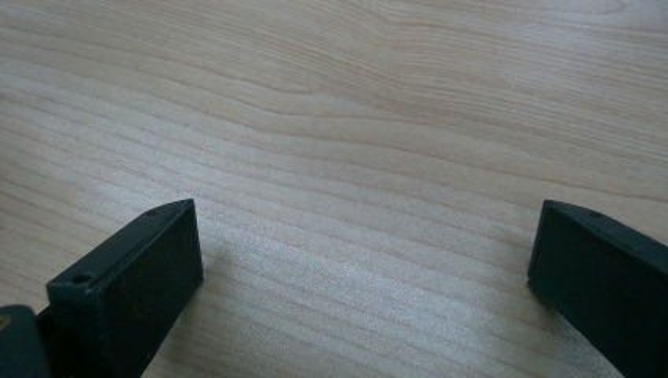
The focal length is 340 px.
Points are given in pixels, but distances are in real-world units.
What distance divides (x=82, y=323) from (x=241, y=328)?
4.6 centimetres

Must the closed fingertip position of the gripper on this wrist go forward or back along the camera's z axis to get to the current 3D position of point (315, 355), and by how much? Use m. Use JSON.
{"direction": "back", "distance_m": 0.021}

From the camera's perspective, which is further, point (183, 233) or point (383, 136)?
point (383, 136)

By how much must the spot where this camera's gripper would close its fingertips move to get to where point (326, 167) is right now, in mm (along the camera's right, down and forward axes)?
(-11, -16, 2)

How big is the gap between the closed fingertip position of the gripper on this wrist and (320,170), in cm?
2.0

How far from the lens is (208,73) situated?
131 millimetres

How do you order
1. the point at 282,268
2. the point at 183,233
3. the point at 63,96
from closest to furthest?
the point at 183,233 → the point at 282,268 → the point at 63,96

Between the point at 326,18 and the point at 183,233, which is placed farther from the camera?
the point at 326,18

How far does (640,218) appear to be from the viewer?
0.348 ft

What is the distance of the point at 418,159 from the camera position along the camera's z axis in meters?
0.115

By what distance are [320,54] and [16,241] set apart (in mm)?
120

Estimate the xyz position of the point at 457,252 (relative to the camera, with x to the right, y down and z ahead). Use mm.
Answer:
(38, 19, 102)

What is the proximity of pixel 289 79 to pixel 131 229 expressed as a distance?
8.2 cm

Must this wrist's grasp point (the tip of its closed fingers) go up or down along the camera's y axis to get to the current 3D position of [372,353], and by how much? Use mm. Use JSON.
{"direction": "down", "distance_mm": 36}

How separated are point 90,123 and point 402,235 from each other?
11.7 centimetres

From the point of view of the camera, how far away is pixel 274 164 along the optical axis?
11.5cm

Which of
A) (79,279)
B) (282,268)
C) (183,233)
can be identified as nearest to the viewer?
(79,279)

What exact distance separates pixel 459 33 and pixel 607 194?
80mm

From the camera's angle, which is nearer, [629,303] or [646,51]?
[629,303]

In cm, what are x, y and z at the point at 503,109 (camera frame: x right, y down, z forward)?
(6.1, -2.9, 12.2)

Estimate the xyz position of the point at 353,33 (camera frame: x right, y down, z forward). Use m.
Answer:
(0.009, -0.064, 0.139)

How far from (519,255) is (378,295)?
0.044 m

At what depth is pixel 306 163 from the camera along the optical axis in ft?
0.377

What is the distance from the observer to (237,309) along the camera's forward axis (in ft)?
0.317

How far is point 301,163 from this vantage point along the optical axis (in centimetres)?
11.5

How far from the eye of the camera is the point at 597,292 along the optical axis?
69mm

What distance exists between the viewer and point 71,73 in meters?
0.133
